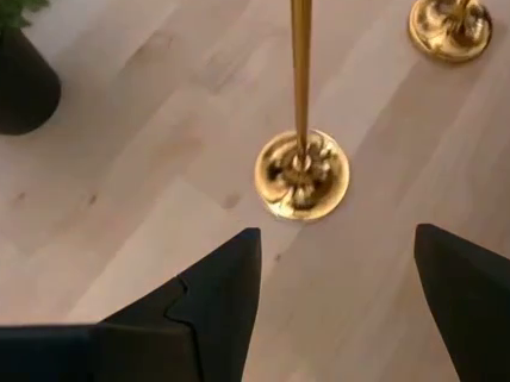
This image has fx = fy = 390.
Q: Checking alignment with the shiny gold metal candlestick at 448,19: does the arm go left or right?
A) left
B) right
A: B
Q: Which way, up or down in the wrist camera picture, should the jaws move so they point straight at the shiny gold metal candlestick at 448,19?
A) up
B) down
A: A
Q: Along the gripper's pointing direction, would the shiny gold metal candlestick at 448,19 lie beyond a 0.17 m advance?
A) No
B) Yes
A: B
